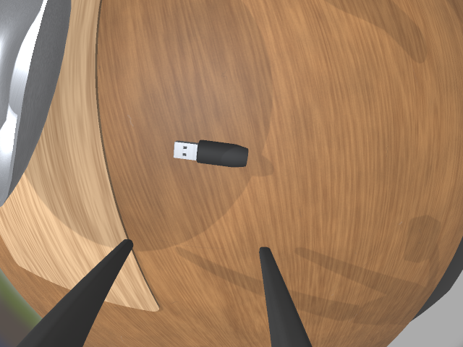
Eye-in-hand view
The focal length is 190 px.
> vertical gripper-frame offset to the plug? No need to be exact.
up 5 centimeters
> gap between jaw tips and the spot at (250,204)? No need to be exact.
4 centimeters
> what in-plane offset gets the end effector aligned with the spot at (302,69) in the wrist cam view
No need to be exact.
right 6 centimeters, up 10 centimeters
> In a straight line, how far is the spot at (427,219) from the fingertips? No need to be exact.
23 centimeters
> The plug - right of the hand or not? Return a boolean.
true
